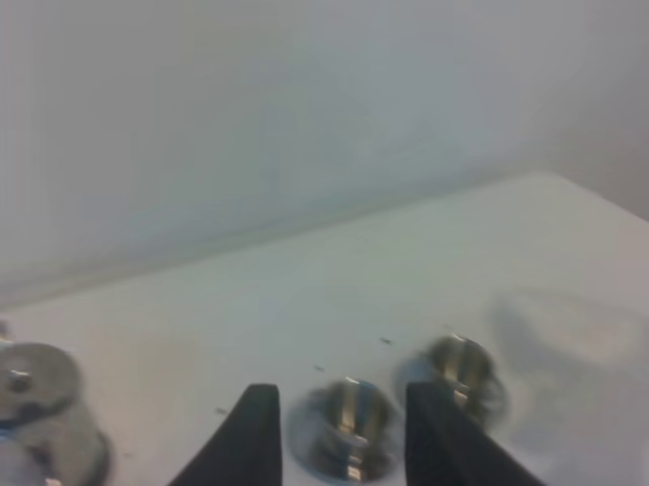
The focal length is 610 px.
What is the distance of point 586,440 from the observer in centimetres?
46.9

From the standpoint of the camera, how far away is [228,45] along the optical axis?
0.55 metres

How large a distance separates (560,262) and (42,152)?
20.39 inches

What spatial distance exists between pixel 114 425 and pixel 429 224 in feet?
1.35

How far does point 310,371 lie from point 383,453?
94 mm

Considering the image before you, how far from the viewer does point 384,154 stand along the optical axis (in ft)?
2.42

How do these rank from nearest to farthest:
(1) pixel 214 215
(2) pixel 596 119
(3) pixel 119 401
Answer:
(3) pixel 119 401, (1) pixel 214 215, (2) pixel 596 119

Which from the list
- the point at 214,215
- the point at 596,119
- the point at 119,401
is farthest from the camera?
the point at 596,119

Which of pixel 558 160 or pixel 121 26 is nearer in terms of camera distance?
pixel 121 26

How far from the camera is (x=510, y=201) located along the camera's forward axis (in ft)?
2.53

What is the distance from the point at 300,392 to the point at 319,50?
0.34 metres

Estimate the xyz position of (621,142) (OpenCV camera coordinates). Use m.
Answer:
(0.455, -0.165, 0.972)

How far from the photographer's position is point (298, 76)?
613 millimetres

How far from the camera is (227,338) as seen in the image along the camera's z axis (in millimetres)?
521

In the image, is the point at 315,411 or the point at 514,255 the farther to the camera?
the point at 514,255

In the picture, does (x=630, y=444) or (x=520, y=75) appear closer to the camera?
(x=630, y=444)

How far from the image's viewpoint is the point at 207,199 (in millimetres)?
635

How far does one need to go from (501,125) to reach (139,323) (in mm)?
536

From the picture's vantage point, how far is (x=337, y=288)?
59.4 centimetres

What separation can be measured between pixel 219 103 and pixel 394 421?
33.0cm

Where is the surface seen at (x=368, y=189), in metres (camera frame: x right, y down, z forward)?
(0.047, -0.071, 0.756)

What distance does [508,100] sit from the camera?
798mm

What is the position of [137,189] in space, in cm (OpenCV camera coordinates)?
(-18.3, -5.5, 58.5)
